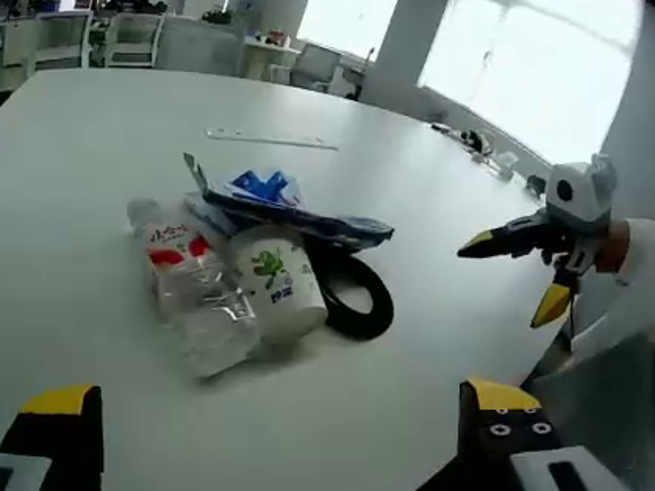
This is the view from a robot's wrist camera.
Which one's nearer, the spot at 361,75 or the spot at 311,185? The spot at 311,185
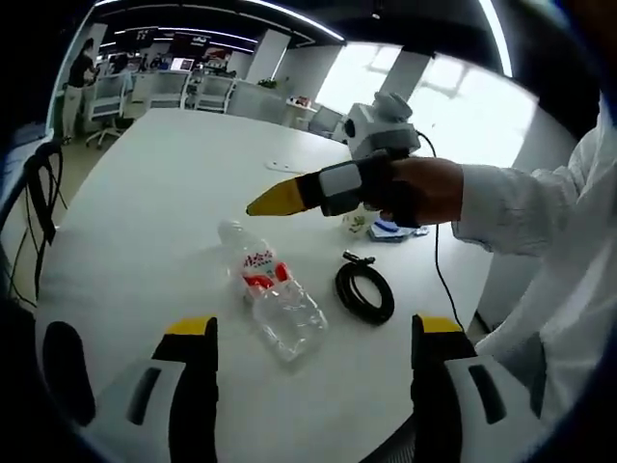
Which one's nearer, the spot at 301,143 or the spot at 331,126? The spot at 301,143
